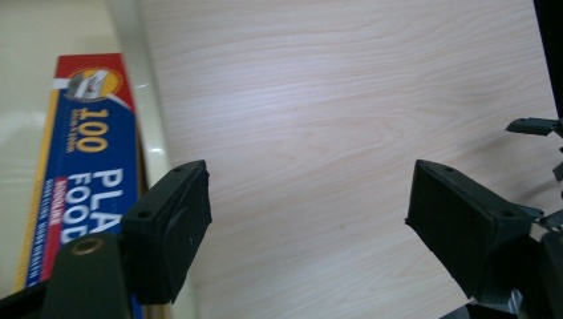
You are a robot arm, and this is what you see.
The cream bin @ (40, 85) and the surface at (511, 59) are 0.572 meters apart.
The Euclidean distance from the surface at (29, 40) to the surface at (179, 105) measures 0.132 meters.
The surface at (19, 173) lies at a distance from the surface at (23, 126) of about 0.039 meters.
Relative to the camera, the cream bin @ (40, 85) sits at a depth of 0.247 meters.
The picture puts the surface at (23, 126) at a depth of 0.242 meters.
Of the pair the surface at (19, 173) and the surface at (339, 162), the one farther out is the surface at (339, 162).
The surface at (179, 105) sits 0.280 meters from the camera.
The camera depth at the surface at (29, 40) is 0.246 meters.
